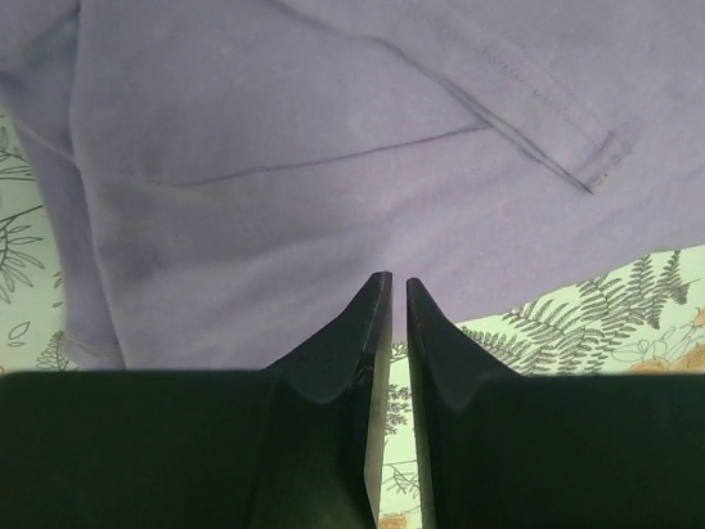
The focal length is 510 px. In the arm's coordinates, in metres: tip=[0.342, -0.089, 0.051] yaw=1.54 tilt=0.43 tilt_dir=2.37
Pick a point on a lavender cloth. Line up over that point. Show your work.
Lavender cloth: at (272, 107)
Spot straight below the gripper: (368, 227)
Offset right in the picture ≈ -0.026 m
Offset up in the picture ≈ 0.044 m
Picture right, in the arm's axes = (cos(yaw), sin(yaw)) = (cos(1.54), sin(1.54)) = (0.031, 1.000)
Picture up, in the arm's axes = (-sin(yaw), cos(yaw)) = (-1.000, 0.031)
Move = offset right · picture right + offset up · picture up = -0.026 · (0.031, 1.000) + 0.044 · (-1.000, 0.031) = (-0.045, -0.025) m
Goal = tip + move = (0.342, -0.089) + (-0.045, -0.025) = (0.297, -0.114) m
Length of the move = √((-0.045)² + (-0.025)²) = 0.051 m
Lined up to begin with (within 0.02 m)? 0.051 ≥ 0.02, so no
